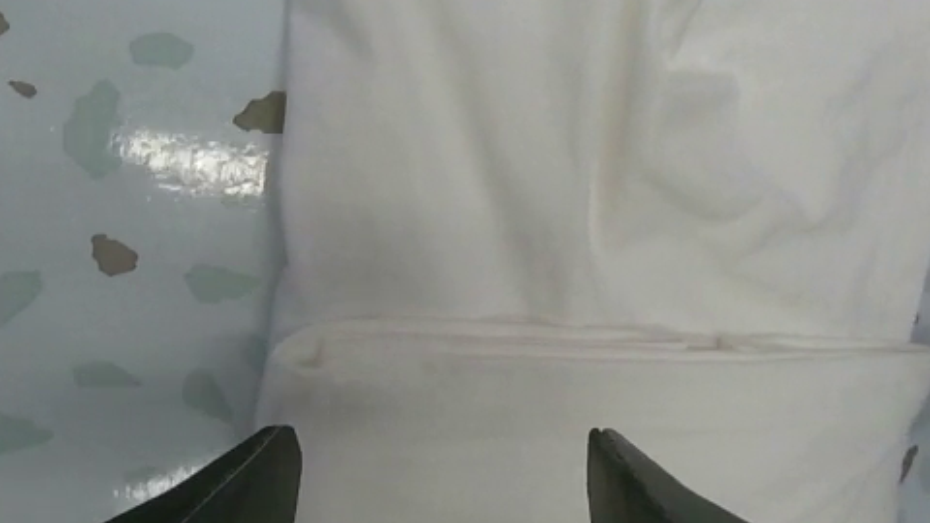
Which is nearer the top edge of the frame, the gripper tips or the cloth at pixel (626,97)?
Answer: The cloth at pixel (626,97).
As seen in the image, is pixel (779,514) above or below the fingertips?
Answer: Below.
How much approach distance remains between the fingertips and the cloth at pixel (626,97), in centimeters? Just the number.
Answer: 12.9
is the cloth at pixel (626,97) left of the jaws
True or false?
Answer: False.
